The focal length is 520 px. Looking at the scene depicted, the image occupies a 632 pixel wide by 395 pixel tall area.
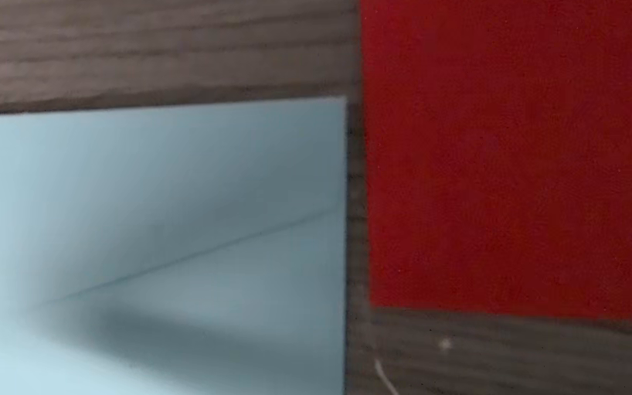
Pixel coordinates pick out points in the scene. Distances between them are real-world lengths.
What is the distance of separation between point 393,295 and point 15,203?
0.079 metres

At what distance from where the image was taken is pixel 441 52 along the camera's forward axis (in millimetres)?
84

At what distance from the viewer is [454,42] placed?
0.273 feet

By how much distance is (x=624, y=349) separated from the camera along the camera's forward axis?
89 mm

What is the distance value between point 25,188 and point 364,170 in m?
0.070

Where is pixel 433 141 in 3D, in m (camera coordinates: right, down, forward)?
(0.016, -0.008, 0.087)

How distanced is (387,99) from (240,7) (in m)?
0.027

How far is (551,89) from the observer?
0.272 ft

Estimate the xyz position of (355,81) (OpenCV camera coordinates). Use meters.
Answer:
(0.005, -0.017, 0.087)

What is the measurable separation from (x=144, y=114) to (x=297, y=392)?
56mm

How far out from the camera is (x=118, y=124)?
0.094 m

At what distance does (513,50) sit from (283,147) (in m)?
0.033

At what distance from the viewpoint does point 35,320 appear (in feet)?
0.353

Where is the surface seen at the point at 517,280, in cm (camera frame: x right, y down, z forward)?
(2.7, 1.1, 8.9)

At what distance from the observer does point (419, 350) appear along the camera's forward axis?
0.094m

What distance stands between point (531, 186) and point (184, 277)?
57 millimetres

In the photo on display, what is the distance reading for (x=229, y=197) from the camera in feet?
0.307

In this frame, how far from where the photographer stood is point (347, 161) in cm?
8.9
